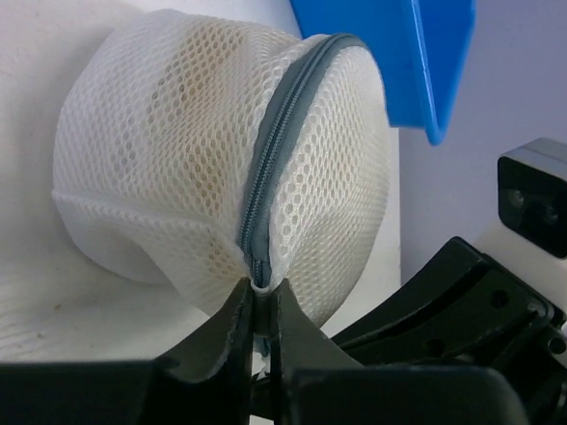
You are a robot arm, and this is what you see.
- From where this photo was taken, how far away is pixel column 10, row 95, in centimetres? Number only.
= 18
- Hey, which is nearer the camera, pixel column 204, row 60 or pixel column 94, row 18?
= pixel column 204, row 60
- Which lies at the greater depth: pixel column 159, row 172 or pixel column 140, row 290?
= pixel column 140, row 290
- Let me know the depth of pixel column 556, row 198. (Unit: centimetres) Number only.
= 15
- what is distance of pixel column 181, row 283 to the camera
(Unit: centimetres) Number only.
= 16
